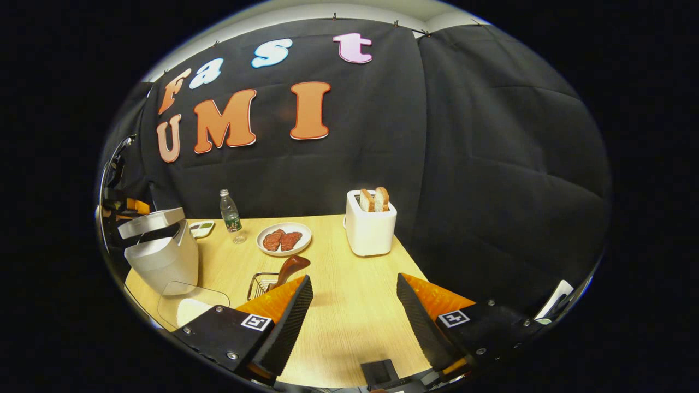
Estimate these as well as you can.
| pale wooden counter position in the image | (349, 316) |
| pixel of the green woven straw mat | no green woven straw mat in this image |
